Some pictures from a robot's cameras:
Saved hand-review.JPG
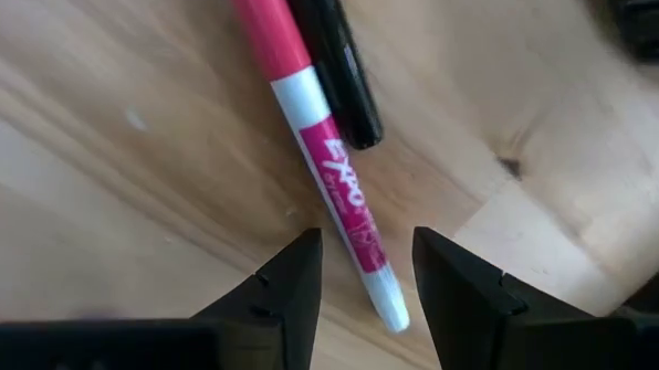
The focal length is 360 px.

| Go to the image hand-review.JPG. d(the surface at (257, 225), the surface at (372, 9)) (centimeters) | 6.9 |
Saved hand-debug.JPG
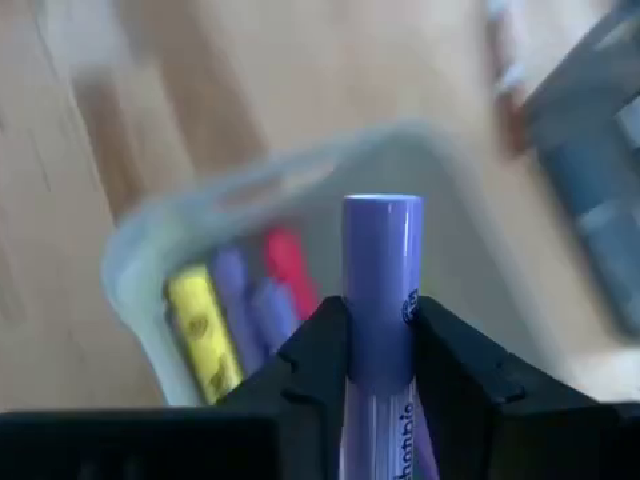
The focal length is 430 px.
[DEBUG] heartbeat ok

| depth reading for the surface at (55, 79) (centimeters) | 23.7 |
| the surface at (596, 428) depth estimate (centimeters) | 3.7 |
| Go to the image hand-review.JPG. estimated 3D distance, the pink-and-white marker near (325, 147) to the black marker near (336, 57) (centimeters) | 2.2 |
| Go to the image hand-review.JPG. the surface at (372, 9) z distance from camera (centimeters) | 9.3 |
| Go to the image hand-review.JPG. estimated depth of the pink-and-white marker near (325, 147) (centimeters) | 9.4 |
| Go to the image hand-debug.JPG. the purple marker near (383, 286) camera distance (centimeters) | 8.8 |
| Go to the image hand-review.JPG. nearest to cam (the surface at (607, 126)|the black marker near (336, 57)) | black marker near (336, 57) |
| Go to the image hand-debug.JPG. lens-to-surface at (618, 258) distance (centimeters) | 27.3 |
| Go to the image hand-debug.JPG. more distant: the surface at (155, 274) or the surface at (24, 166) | surface at (24, 166) |
